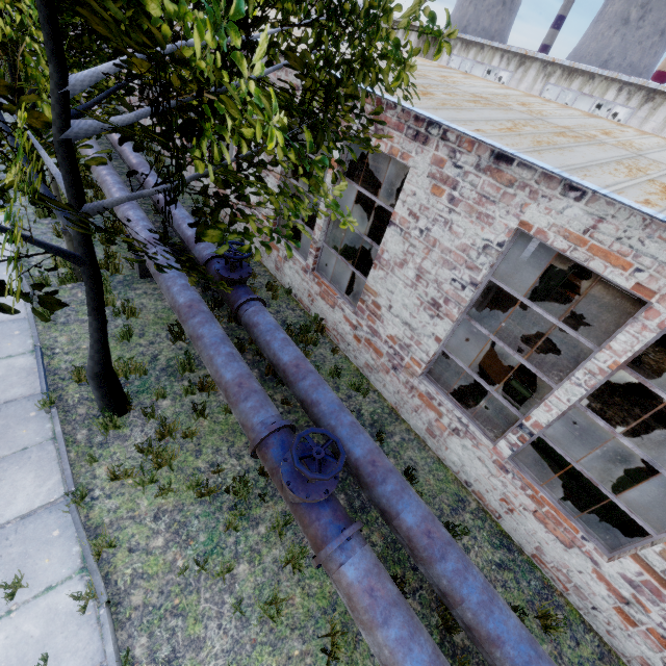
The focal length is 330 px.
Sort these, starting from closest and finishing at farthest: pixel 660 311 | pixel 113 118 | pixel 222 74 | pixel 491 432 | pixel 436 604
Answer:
pixel 222 74 → pixel 113 118 → pixel 660 311 → pixel 436 604 → pixel 491 432

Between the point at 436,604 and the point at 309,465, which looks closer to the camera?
the point at 309,465

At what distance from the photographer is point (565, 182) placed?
3.95 meters

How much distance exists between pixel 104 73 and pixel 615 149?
696 centimetres

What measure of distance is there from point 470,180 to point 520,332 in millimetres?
7683

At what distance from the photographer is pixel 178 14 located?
89.4 inches

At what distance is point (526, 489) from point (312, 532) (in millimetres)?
3607

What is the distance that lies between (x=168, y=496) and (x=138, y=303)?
14.9ft

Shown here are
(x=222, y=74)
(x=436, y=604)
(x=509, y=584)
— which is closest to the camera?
(x=222, y=74)

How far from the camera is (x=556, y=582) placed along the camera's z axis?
534 centimetres

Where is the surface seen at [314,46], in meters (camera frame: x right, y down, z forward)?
(-0.14, -2.23, 2.60)

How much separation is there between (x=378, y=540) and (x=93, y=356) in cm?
497

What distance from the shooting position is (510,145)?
14.3ft

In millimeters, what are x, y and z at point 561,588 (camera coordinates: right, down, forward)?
(3636, 4067, 5301)

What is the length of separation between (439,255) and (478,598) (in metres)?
4.61

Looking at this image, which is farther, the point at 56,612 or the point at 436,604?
the point at 436,604

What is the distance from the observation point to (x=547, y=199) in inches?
162

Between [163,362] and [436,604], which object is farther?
[163,362]

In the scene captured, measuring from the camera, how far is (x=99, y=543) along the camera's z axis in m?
4.10

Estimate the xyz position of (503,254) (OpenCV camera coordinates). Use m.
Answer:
(2.46, -1.14, 4.81)

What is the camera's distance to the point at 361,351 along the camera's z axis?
7598 mm

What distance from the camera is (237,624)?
13.3ft

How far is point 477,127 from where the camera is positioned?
15.7 ft
